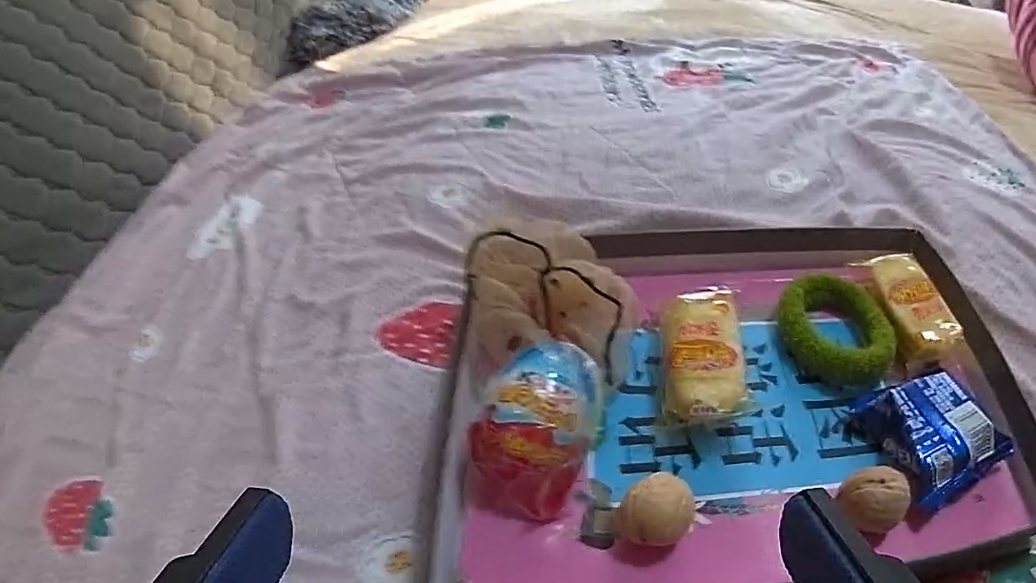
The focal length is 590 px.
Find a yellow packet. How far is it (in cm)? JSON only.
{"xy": [701, 326], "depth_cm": 29.9}
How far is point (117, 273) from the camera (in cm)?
42.9
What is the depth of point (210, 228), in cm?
47.8
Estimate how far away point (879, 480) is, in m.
0.22
